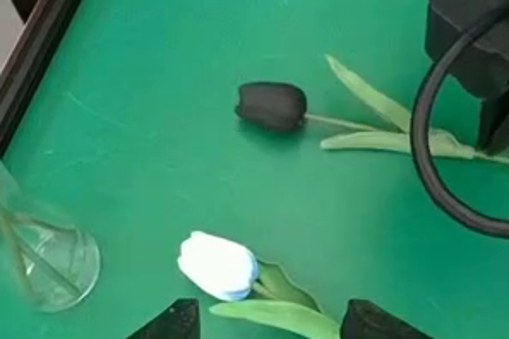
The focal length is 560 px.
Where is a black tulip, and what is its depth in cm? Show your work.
Location: (271, 107)
Endpoints: (238, 100), (305, 113)
Span in pixels = √((305 - 238)² + (113 - 100)²) = 68 px
Actual span ≈ 4.7 cm
Distance from the camera = focal length × actual span / span in pixels = 560 × 4.7 / 68 = 38.7 cm
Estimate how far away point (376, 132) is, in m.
0.38
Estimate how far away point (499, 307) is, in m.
0.33
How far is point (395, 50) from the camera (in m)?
0.41
